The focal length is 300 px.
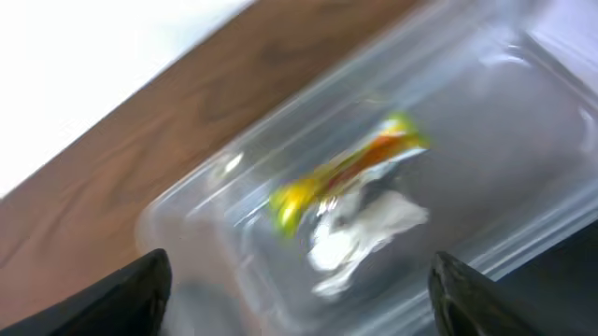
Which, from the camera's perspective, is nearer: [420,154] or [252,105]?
[420,154]

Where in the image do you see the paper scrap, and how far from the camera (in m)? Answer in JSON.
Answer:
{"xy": [364, 234], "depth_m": 0.224}

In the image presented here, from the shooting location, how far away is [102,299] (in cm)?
6.4

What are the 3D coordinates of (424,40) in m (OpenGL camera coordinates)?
(0.090, 0.089, -0.212)

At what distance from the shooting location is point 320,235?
0.238 meters

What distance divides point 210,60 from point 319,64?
13.2 cm

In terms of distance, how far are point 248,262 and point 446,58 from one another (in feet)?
0.794

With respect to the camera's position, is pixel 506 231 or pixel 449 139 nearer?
pixel 506 231

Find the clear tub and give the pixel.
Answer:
(188, 215)

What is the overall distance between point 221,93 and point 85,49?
138 mm

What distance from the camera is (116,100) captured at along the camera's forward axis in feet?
1.204

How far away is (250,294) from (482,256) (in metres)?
0.189

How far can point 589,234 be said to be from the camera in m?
0.214

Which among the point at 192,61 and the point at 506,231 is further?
the point at 192,61

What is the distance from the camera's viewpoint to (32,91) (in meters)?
0.305

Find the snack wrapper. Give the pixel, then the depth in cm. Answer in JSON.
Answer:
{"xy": [346, 177], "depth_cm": 24.0}

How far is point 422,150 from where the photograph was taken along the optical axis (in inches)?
9.86

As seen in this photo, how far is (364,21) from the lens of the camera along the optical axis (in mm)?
313

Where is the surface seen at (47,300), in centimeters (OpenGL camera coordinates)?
(-27.0, -14.5, -32.6)

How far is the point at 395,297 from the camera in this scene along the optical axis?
0.234 metres
